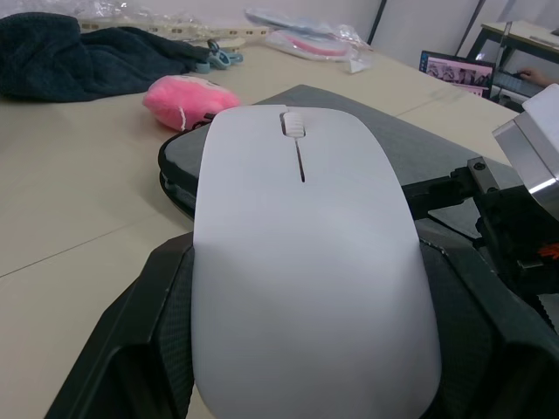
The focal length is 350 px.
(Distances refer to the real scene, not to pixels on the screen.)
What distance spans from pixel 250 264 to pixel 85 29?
1.521ft

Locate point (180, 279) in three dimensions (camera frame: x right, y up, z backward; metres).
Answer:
(-0.020, -0.014, -0.070)

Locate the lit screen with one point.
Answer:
(457, 74)

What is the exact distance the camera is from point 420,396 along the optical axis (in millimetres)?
69

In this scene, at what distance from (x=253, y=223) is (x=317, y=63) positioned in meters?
0.627

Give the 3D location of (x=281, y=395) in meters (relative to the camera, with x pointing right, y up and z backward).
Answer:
(0.001, -0.037, -0.068)

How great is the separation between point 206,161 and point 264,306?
4.5 cm

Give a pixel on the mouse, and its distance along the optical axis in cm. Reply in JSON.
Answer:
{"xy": [306, 262], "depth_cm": 7.4}

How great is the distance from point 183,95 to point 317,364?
1.058 ft

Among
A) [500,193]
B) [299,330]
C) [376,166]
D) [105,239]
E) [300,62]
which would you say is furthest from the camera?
[300,62]

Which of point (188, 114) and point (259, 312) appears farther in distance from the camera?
point (188, 114)

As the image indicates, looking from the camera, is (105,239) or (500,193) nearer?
(500,193)

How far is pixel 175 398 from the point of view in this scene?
63 millimetres

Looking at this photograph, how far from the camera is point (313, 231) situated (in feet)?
0.253

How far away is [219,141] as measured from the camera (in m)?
0.102

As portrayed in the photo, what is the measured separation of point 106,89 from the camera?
385 mm

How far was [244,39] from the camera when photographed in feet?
2.033

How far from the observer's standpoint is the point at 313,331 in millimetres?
69

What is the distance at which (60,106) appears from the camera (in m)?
0.364
